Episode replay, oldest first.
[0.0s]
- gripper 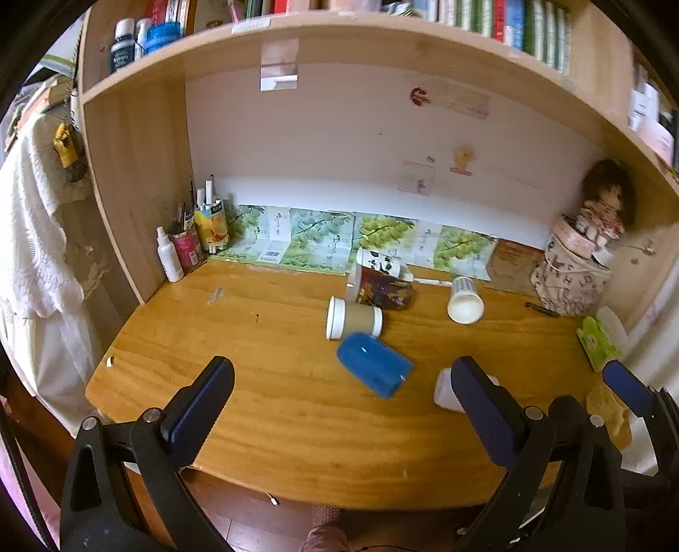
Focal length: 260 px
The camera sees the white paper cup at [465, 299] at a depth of 45 cm.
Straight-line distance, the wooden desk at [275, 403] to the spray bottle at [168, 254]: 39 cm.
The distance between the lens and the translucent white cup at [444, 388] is 32 cm.
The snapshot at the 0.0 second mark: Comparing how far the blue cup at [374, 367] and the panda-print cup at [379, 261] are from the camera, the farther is the panda-print cup.
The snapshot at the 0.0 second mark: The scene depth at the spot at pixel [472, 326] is 47 cm.
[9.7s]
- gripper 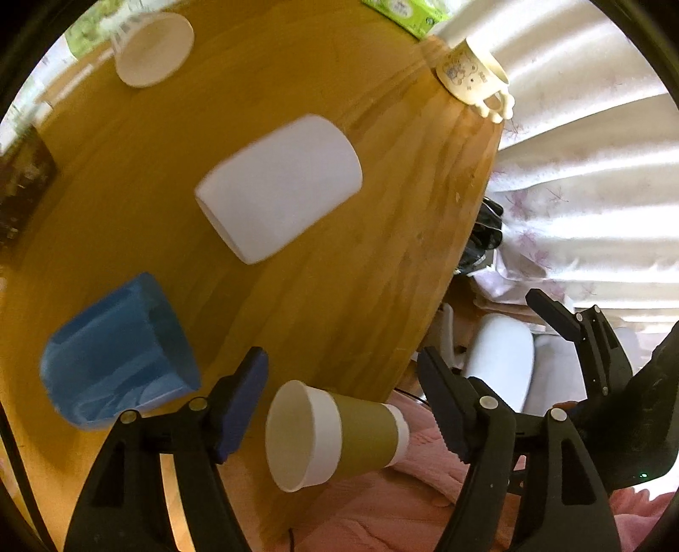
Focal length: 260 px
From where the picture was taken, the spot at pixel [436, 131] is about 26 cm away.
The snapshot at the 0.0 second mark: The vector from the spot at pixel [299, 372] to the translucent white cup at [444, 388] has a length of 22 cm.
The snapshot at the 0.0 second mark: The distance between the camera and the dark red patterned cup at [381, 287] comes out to 45 cm.
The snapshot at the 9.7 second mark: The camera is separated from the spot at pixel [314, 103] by 20 cm.
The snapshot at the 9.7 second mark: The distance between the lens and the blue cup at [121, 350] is 9 cm.
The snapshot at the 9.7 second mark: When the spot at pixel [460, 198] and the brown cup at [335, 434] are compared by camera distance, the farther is the spot at pixel [460, 198].
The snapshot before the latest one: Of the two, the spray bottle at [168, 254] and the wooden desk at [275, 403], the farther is the spray bottle.
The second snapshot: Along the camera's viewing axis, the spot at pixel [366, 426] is 14 cm out.
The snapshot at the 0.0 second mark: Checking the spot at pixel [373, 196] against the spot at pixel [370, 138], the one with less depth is the spot at pixel [370, 138].
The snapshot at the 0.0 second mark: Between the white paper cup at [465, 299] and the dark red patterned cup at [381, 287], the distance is 17 cm.
